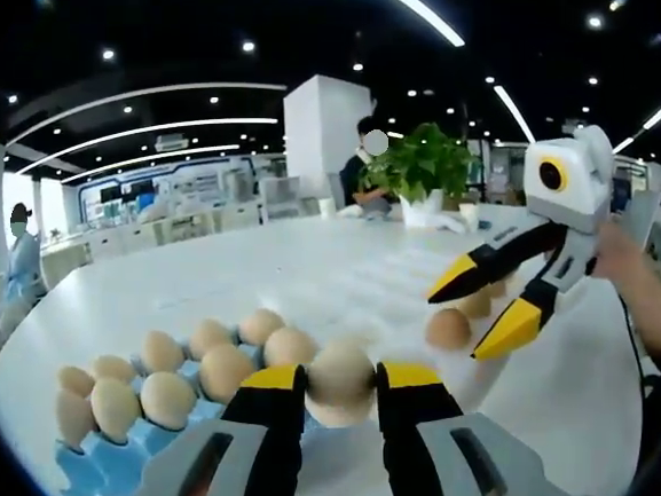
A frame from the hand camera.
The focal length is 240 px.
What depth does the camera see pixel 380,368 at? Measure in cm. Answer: 10.2
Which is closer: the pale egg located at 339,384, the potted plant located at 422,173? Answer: pale egg
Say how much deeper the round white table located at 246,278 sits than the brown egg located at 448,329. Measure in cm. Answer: 26.4
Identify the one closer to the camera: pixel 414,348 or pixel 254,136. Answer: pixel 414,348
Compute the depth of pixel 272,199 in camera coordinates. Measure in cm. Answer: 298.7
